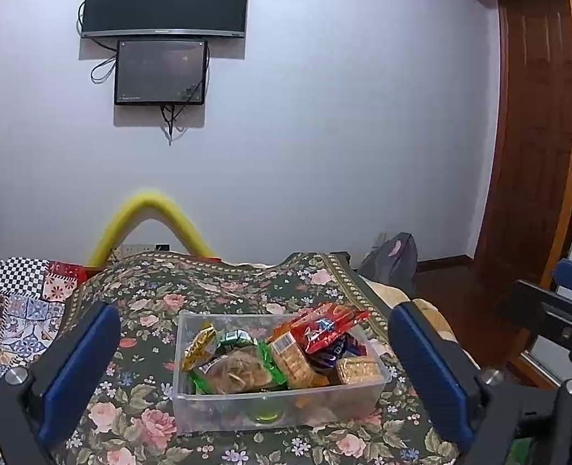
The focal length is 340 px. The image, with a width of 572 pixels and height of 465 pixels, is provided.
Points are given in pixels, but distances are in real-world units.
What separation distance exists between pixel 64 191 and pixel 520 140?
2.567 metres

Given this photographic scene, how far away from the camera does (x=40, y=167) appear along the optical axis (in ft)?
4.046

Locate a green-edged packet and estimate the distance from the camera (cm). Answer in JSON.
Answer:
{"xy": [239, 369], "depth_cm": 37.7}

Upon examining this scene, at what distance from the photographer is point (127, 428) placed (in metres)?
0.324

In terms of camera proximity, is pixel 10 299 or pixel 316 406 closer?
pixel 316 406

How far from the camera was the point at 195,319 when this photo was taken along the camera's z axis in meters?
0.452

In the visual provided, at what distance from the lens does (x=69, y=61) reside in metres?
1.125

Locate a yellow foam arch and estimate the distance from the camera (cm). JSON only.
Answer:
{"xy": [150, 223], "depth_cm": 149.8}

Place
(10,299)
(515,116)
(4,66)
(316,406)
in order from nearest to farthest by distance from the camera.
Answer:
(316,406) → (10,299) → (4,66) → (515,116)

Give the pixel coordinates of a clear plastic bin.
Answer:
(200,411)

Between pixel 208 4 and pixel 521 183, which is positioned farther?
pixel 521 183

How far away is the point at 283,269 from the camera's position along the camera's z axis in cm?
85.5

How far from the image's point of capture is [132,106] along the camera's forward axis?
4.259 feet

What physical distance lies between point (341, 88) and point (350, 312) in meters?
1.436

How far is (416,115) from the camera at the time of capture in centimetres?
175.9

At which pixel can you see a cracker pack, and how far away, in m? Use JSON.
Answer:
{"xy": [360, 369], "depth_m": 0.380}

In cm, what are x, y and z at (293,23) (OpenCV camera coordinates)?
(5.5, -97.5, 138.3)

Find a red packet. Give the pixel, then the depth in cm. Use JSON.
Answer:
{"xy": [330, 328], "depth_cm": 38.9}

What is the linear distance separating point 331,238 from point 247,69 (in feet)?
3.196

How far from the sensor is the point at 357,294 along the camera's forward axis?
2.324ft

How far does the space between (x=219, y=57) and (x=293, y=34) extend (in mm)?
376

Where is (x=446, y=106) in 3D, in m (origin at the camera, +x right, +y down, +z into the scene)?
(0.992, -0.739, 1.808)
